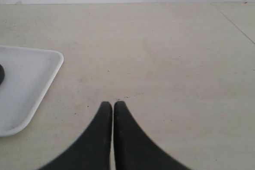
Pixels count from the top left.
Which way must you shift to be aligned with the tray seen at (43, 76): left or right?
1: right 2: left
-> 2
how far in front of the tool tip is the tray seen at (43, 76), along the approach
1: 24.5 centimetres 2: 48.9 centimetres
-> 1
